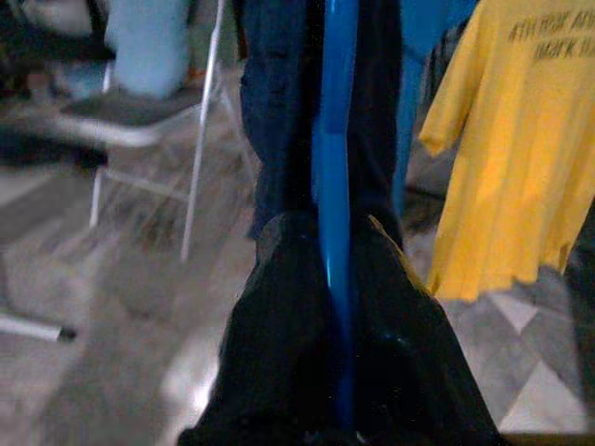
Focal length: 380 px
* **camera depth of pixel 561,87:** 602 mm.
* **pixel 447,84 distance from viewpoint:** 552 mm.
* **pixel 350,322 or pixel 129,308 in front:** Pixel 350,322.
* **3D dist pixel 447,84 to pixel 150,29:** 778 mm.
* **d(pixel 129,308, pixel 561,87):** 1036 mm.
